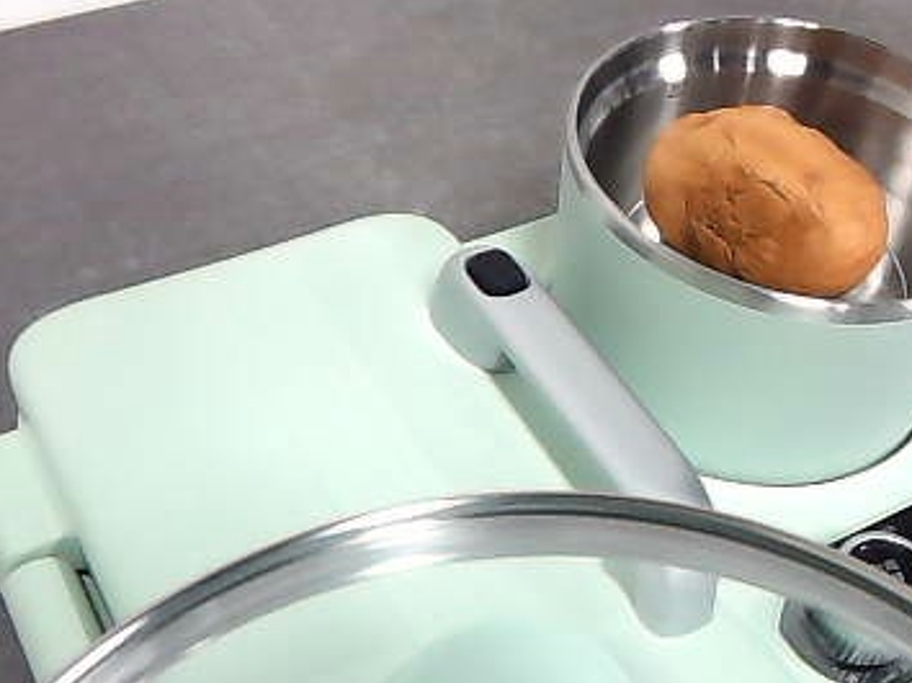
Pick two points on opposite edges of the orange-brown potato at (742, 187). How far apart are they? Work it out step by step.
Physical size ≈ 8.6 cm
Endpoints: (647, 156), (888, 236)
Apparent size = √((888 - 647)² + (236 - 156)²) = 254 px
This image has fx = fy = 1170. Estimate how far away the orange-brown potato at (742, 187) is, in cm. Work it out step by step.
Distance = focal length · physical size / apparent size = 1170 · 8.6 / 254 = 39.6 cm
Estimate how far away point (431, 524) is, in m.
0.188
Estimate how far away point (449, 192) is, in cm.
58.7
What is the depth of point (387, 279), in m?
0.417
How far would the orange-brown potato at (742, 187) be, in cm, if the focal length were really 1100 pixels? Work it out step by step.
Distance = focal length · physical size / apparent size = 1100 · 8.6 / 254 = 37.2 cm
